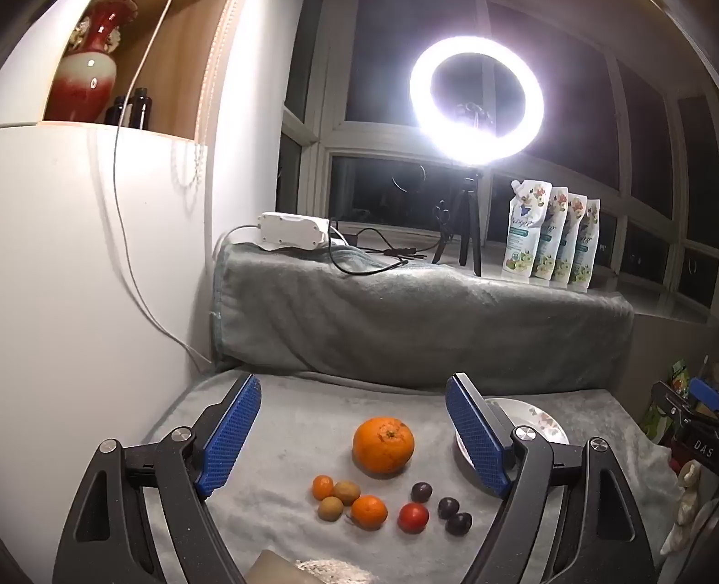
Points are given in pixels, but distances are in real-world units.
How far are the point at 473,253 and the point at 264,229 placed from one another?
0.38m

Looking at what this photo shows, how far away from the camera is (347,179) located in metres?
1.14

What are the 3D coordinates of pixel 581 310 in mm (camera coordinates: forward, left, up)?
(397, -404, -29)

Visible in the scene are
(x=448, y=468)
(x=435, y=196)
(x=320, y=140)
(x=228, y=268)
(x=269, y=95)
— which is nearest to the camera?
(x=448, y=468)

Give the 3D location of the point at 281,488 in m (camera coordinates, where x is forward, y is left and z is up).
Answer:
(0.248, 0.086, -0.216)

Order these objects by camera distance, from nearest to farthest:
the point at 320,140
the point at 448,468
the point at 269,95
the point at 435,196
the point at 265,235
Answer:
the point at 448,468 < the point at 265,235 < the point at 269,95 < the point at 320,140 < the point at 435,196

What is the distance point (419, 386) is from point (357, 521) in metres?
0.27

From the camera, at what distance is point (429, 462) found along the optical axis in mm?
301

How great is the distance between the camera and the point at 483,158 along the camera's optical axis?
44.6cm

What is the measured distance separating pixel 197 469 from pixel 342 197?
1.21 meters

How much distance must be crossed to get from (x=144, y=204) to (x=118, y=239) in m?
0.06

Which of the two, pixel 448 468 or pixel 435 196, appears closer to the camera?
pixel 448 468

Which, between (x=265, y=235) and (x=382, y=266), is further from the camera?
(x=265, y=235)

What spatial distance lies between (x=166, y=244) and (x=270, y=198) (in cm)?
38.0

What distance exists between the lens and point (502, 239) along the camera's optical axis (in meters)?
1.12

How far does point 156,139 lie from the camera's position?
253 millimetres

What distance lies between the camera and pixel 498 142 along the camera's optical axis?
42.3 cm

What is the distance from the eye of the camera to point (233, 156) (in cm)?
44.7

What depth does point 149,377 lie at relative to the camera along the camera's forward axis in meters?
0.30

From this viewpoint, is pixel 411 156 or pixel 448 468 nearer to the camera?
pixel 448 468

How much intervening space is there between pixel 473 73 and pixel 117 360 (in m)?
1.47

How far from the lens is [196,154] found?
347 mm

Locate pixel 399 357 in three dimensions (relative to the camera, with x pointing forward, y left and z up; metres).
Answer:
(0.431, -0.063, -0.102)
